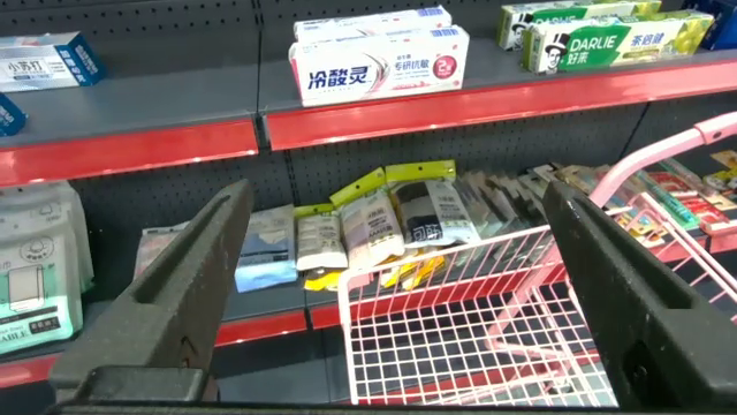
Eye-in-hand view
[request] The point at column 423, row 277 is how far from the point at column 270, row 368? Answer in metres. Round it.
[reply] about 0.55 meters
[request] How far is the point at column 226, row 108 from me, looking through this camera? Answer in metres. Round it.
[reply] about 0.42 meters
[request] Does the camera see the point at column 55, row 122 at a greater distance than the point at column 575, row 90?
[reply] nope
